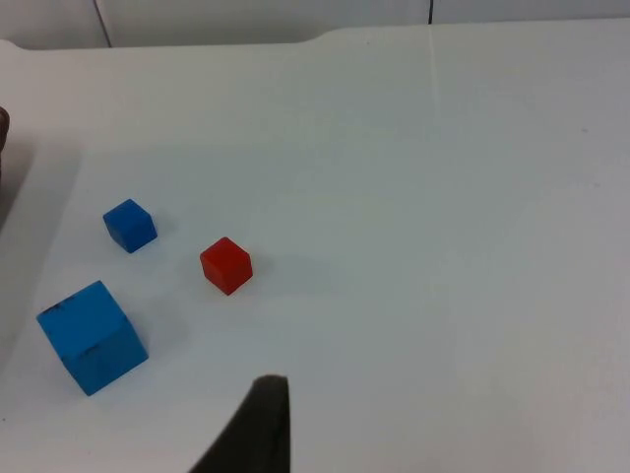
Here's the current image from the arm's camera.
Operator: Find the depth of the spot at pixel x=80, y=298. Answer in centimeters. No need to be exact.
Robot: roughly 43 cm
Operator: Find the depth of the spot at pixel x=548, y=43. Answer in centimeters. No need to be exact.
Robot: roughly 68 cm
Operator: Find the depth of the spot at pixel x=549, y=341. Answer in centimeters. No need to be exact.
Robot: roughly 44 cm
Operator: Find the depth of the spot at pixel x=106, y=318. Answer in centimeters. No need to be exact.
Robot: roughly 42 cm
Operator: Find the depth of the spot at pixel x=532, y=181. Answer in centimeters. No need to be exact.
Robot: roughly 54 cm
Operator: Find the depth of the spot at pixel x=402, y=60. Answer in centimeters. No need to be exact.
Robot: roughly 68 cm
